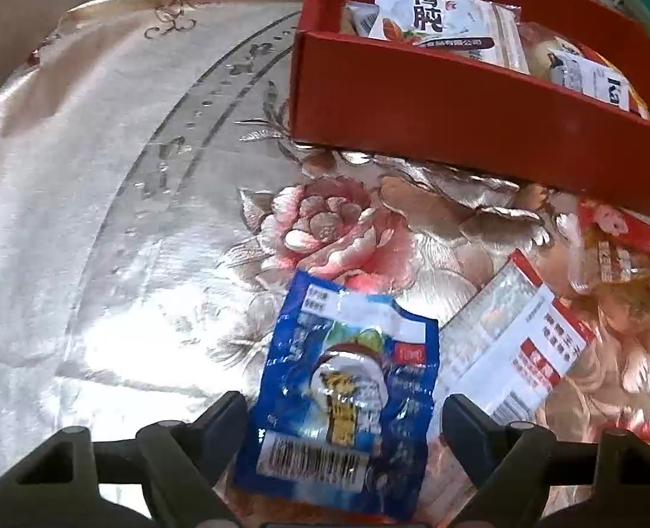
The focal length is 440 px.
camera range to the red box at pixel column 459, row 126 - 205 mm
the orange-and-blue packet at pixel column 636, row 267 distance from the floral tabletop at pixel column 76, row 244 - 291 mm
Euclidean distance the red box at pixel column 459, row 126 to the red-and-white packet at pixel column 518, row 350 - 112 mm
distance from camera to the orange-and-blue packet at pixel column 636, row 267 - 195 mm
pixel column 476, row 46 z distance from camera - 197 mm
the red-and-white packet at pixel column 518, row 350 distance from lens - 178 mm
